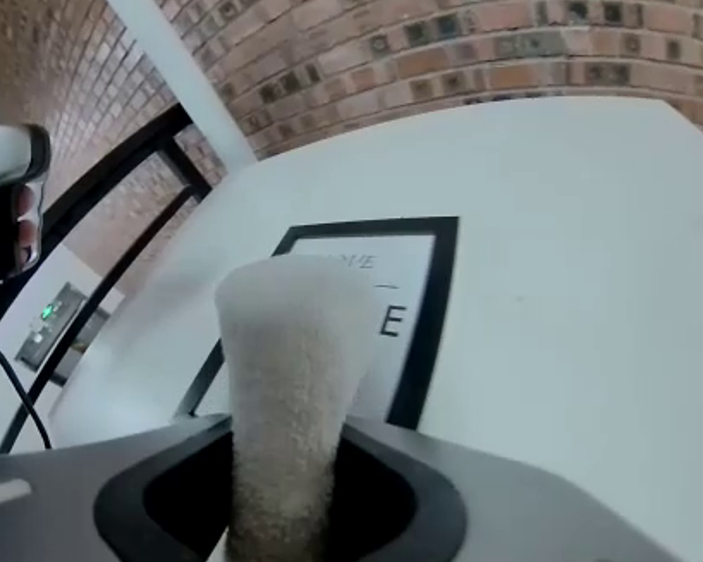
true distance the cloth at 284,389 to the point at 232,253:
24 cm
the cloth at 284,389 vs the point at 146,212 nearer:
The cloth at 284,389
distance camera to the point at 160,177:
97 cm
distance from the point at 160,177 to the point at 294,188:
111 cm
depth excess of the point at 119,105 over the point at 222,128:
11 cm
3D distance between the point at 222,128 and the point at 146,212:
115 cm
